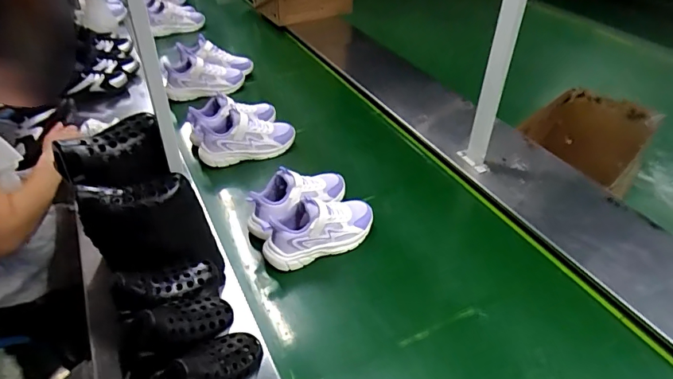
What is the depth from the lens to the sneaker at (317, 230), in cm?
87.2
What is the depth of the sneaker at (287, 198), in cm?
93.3
